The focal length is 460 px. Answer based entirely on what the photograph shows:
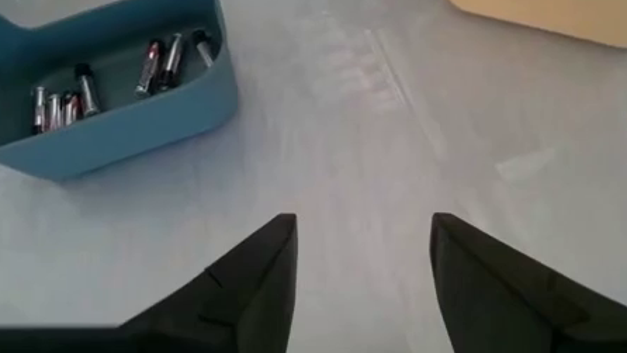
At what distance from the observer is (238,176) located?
27.4cm

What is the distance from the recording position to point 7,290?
0.263m

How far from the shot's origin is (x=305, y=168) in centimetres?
27.0

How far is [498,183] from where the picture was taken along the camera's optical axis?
251 mm

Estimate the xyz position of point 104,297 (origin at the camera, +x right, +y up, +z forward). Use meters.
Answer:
(-0.114, -0.066, 0.254)

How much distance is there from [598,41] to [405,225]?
16.9 cm

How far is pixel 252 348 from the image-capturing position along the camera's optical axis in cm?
6.7

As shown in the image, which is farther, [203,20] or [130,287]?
[203,20]

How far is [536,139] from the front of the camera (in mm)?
258

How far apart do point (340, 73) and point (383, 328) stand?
0.157m

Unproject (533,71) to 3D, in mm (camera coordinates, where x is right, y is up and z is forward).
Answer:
(137, 66, 276)

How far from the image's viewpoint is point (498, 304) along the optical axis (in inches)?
2.94

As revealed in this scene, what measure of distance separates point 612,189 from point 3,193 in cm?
36.0

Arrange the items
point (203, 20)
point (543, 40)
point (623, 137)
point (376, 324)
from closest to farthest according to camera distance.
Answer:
1. point (376, 324)
2. point (623, 137)
3. point (543, 40)
4. point (203, 20)

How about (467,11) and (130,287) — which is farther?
(467,11)

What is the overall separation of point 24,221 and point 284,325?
0.255 metres

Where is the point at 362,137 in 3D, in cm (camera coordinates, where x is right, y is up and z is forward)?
(2.9, 2.4, 27.3)

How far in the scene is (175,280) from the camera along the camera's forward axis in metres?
0.253

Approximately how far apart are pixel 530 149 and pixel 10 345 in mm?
267

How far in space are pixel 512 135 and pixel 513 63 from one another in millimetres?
52

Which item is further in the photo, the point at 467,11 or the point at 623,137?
the point at 467,11

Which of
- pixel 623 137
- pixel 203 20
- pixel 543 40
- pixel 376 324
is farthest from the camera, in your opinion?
pixel 203 20

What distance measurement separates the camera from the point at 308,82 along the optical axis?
0.963 ft
